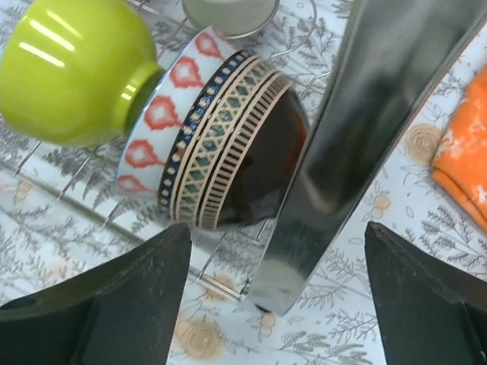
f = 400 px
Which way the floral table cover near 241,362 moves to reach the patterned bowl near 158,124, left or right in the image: left.
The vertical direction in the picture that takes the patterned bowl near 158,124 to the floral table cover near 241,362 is down.
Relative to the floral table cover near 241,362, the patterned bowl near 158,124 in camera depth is closer.
